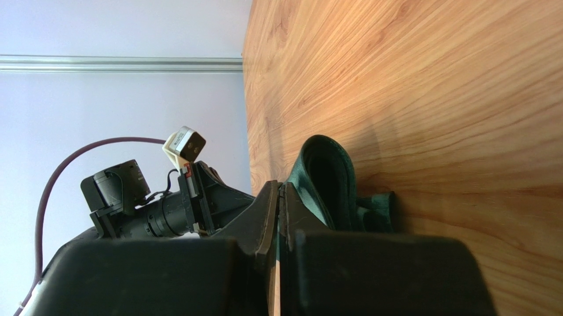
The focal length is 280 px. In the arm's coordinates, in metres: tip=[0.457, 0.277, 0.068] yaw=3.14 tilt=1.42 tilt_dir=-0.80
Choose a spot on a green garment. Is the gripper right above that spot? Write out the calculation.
Green garment: at (321, 178)
Spot straight below the gripper: (325, 187)
Gap right in the picture ≈ -0.002 m
Gap up in the picture ≈ 0.005 m
Picture right, in the arm's axes = (cos(yaw), sin(yaw)) = (cos(3.14), sin(3.14)) = (-1.000, 0.002)
Picture up, in the arm's axes = (-sin(yaw), cos(yaw)) = (-0.002, -1.000)
Move = gap right * picture right + gap up * picture up = -0.002 * (-1.000, 0.002) + 0.005 * (-0.002, -1.000) = (0.002, -0.005) m
Goal = tip + move = (0.457, 0.277) + (0.002, -0.005) = (0.459, 0.272) m
Length of the move = sqrt(0.002^2 + (-0.005)^2) = 0.005 m
Lined up (within 0.02 m)? 0.005 < 0.02, so yes
